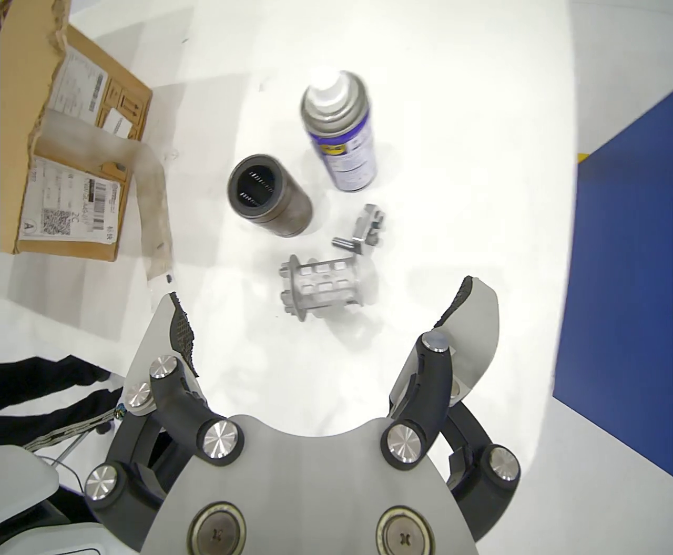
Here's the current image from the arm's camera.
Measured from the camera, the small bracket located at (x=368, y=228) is 21 centimeters away.
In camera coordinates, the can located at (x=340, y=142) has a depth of 16 centimeters.
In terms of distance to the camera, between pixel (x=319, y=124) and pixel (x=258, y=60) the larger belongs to pixel (x=258, y=60).
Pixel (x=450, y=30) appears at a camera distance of 22 centimeters.
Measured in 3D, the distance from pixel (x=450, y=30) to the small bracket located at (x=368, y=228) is 22 centimeters.
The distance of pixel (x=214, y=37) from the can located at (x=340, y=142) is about 30 centimeters.
